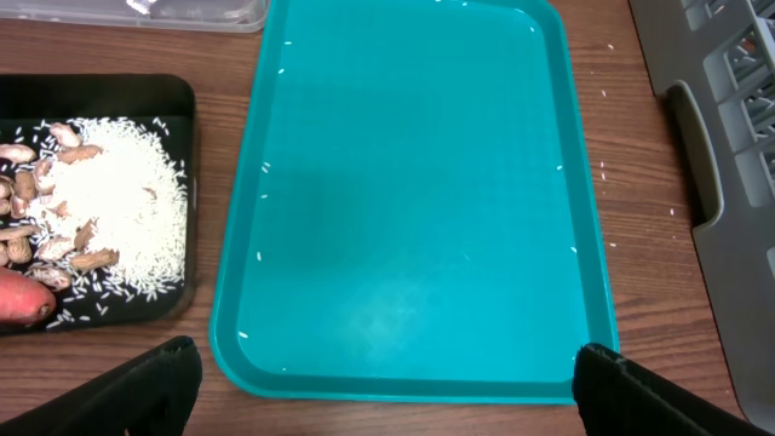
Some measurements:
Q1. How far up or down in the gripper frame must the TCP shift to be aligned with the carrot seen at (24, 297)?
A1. down by 3.2 inches

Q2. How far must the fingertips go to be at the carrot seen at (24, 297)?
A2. 10.8 inches

